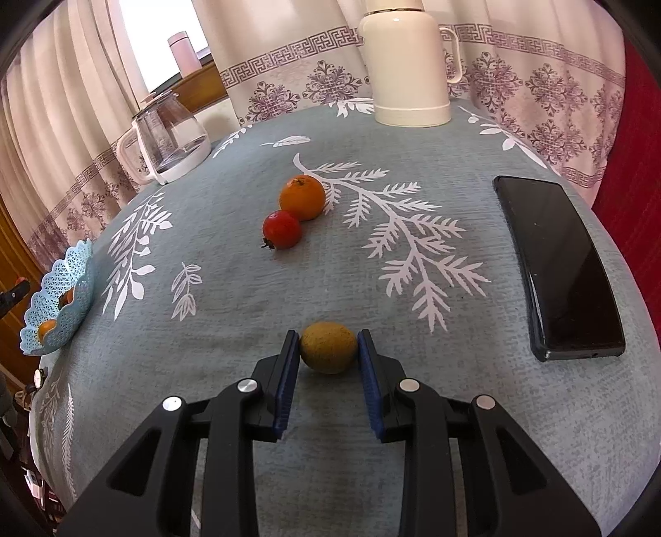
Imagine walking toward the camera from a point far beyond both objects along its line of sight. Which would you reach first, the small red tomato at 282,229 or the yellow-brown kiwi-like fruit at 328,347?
The small red tomato
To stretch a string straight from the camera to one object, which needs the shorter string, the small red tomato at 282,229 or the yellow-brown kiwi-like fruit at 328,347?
The yellow-brown kiwi-like fruit
